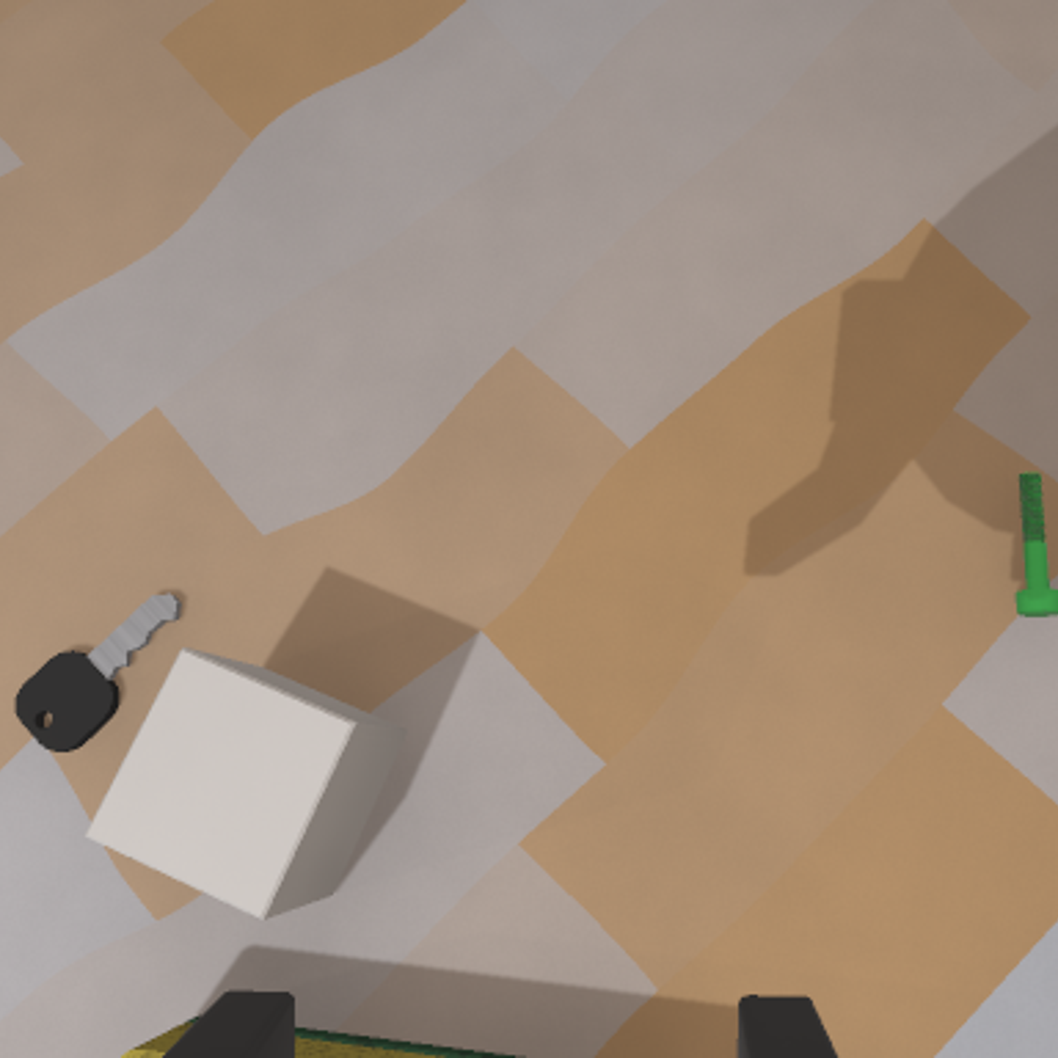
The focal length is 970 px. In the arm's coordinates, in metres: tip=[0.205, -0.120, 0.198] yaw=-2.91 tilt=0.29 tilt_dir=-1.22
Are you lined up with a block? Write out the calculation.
Block: pixel (246, 783)
Going straight down, the gripper lands at: (603, 894)
Offset right in the image ≈ -0.063 m
Offset up in the image ≈ 0.023 m
Image right, in the arm's axes = (cos(yaw), sin(yaw)) = (cos(-2.91), sin(-2.91)) = (-0.973, -0.230)
Image up, in the arm's axes = (-sin(yaw), cos(yaw)) = (0.230, -0.973)
Move = offset right × image right + offset up × image up = -0.063 × (-0.973, -0.230) + 0.023 × (0.230, -0.973) = (0.067, -0.008) m
New position = tip + move = (0.205, -0.120) + (0.067, -0.008) = (0.272, -0.128) m
Distance to move = √(0.067² + (-0.008)²) = 0.067 m
Lined up (within 0.02 m)? 0.067 ≥ 0.02, so no
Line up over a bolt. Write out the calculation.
Bolt: pixel (1034, 549)
Going straight down, the gripper lands at: (603, 894)
Offset right in the image ≈ 0.096 m
Offset up in the image ≈ 0.074 m
Image right, in the arm's axes = (cos(yaw), sin(yaw)) = (cos(-2.91), sin(-2.91)) = (-0.973, -0.230)
Image up, in the arm's axes = (-sin(yaw), cos(yaw)) = (0.230, -0.973)
Move = offset right × image right + offset up × image up = 0.096 × (-0.973, -0.230) + 0.074 × (0.230, -0.973) = (-0.076, -0.094) m
New position = tip + move = (0.205, -0.120) + (-0.076, -0.094) = (0.129, -0.214) m
Distance to move = √((-0.076)² + (-0.094)²) = 0.121 m
Lined up to begin with (within 0.02 m)? 0.121 ≥ 0.02, so no
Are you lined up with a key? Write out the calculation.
Key: pixel (86, 681)
Going straight down, the gripper lands at: (603, 894)
Offset right in the image ≈ -0.118 m
Offset up in the image ≈ 0.045 m
Image right, in the arm's axes = (cos(yaw), sin(yaw)) = (cos(-2.91), sin(-2.91)) = (-0.973, -0.230)
Image up, in the arm's axes = (-sin(yaw), cos(yaw)) = (0.230, -0.973)
Move = offset right × image right + offset up × image up = -0.118 × (-0.973, -0.230) + 0.045 × (0.230, -0.973) = (0.125, -0.017) m
New position = tip + move = (0.205, -0.120) + (0.125, -0.017) = (0.330, -0.137) m
Distance to move = √(0.125² + (-0.017)²) = 0.126 m
Lined up (within 0.02 m)? 0.126 ≥ 0.02, so no
